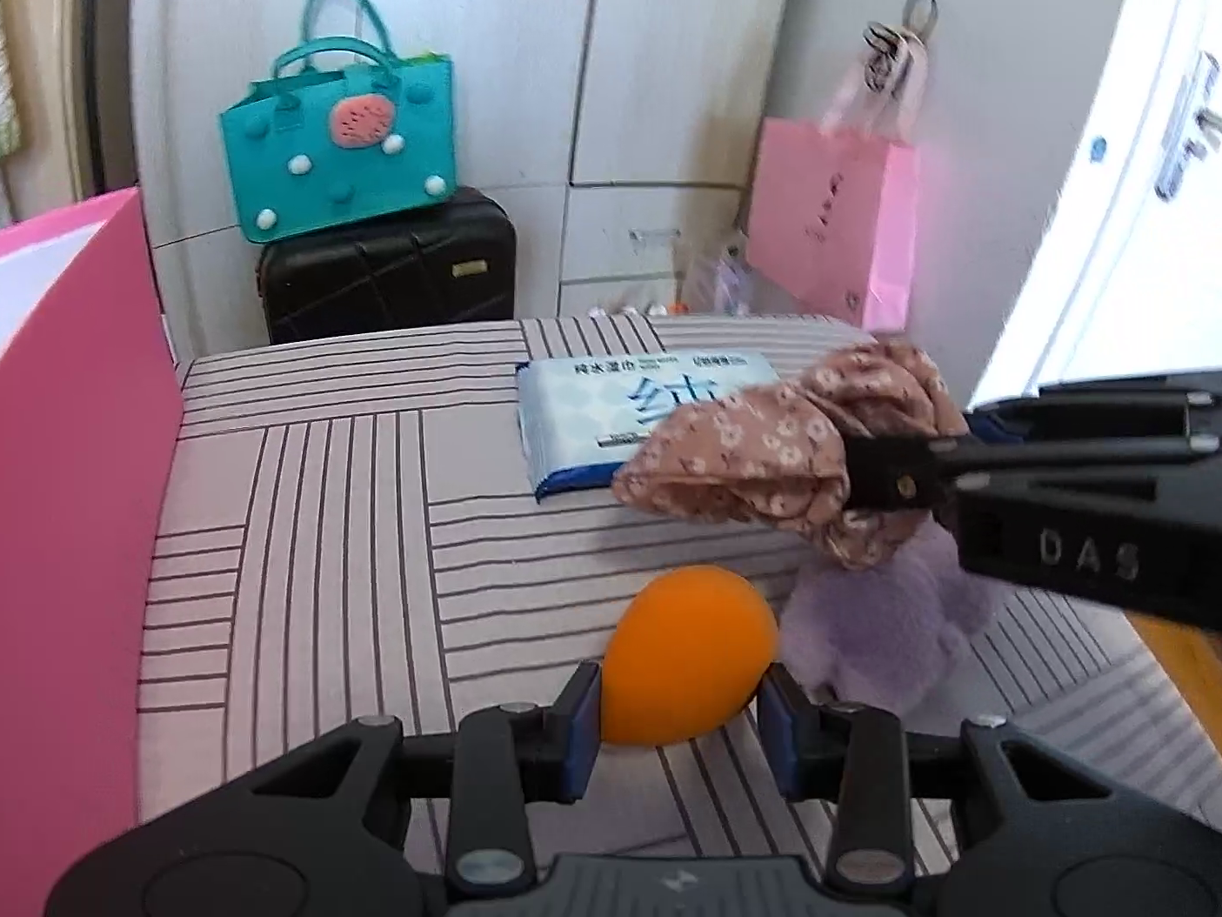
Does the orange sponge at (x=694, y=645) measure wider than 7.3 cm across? no
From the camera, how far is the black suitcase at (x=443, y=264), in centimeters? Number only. 75.8
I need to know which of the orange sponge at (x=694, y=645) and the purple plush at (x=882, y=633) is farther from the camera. purple plush
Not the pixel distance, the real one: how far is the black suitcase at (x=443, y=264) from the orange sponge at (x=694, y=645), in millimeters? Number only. 782
